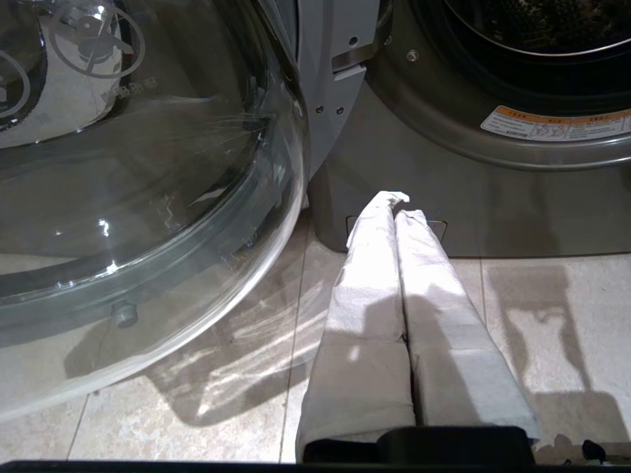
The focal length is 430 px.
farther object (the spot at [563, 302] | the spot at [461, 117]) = the spot at [563, 302]
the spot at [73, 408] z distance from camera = 29.4 in
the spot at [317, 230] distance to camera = 31.7 in
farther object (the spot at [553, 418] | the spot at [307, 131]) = the spot at [553, 418]
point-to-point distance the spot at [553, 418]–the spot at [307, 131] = 23.9 in
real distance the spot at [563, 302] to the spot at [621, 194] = 9.1 in
